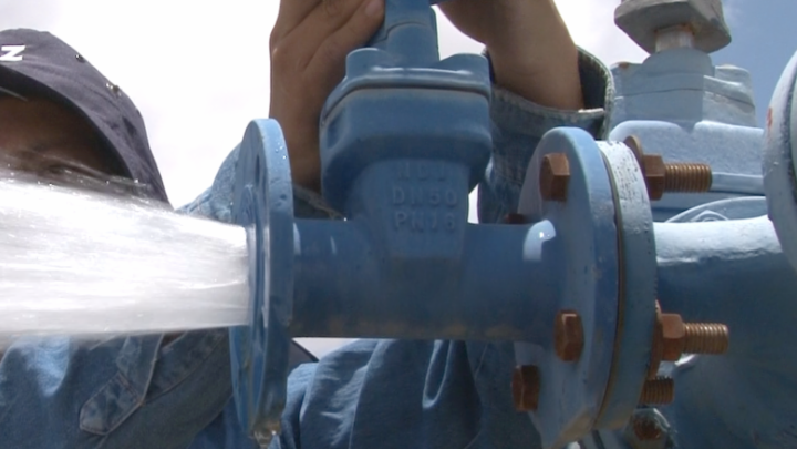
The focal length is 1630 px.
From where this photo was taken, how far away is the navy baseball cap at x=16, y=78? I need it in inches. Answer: approx. 55.3 inches
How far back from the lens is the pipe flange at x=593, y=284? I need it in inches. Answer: approx. 29.4 inches
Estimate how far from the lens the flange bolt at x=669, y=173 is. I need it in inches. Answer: approx. 33.0 inches
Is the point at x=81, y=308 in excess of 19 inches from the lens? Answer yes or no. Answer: yes
